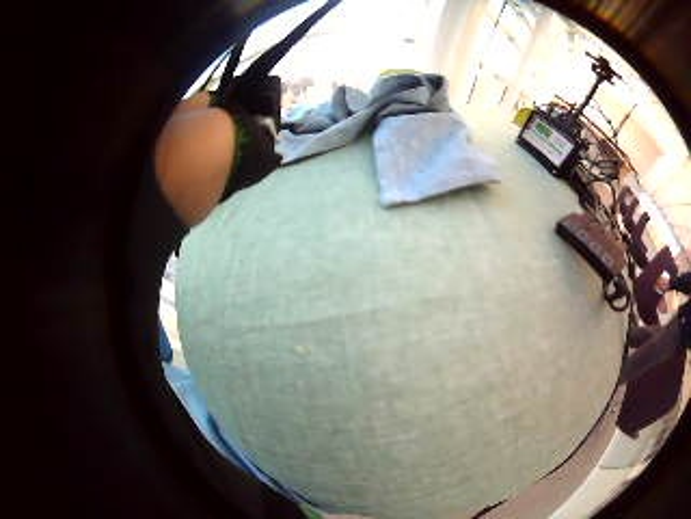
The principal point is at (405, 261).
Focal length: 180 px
pixel <547, 260> z distance from camera ... 14.4 cm
which nearer pixel <549, 256> vs pixel <404, 325> ... Pixel <404, 325>
farther object (pixel <525, 139> | pixel <439, 286>) ... Pixel <525, 139>
